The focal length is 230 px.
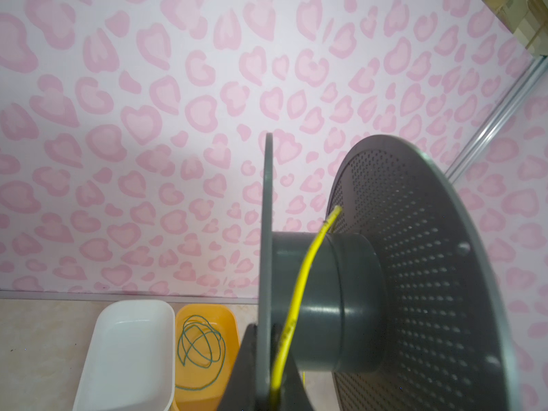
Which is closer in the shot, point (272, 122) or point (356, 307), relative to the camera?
point (356, 307)

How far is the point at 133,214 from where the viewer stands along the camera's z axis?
21.03 inches

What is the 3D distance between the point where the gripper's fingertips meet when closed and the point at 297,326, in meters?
0.018

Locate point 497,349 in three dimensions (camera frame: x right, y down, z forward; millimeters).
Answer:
(59, 36, 64)

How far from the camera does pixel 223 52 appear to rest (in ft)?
1.442

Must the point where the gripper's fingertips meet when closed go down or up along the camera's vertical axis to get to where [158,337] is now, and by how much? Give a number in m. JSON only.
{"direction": "down", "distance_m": 0.261}

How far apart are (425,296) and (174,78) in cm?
49.6

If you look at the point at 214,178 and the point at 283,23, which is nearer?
the point at 283,23

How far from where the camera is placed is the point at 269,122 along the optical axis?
537mm

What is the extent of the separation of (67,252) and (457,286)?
0.717m

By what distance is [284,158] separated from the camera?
596 mm

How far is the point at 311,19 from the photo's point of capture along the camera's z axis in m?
0.461

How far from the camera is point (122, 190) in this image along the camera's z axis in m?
0.499

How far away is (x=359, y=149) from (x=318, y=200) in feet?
1.846

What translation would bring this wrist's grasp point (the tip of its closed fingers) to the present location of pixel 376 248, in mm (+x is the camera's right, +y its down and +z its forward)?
(59, -30, 30)

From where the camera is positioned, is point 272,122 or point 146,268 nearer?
point 272,122

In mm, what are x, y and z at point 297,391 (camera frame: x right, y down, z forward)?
(6, 46, 62)

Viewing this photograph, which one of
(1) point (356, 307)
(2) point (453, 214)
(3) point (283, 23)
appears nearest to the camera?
(2) point (453, 214)

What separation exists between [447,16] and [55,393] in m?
1.103

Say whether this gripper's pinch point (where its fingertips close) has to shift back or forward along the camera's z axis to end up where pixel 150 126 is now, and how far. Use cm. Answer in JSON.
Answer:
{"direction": "forward", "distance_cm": 36.3}

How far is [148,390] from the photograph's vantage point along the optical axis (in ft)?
1.576

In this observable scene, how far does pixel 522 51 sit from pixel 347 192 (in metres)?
0.871

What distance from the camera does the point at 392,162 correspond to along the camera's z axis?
11.6 cm

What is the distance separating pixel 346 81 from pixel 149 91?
1.411 ft

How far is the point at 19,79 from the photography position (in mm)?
356

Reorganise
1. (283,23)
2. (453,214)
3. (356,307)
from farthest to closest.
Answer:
(283,23)
(356,307)
(453,214)

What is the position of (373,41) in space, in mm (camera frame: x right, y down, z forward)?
(218, -339, 523)
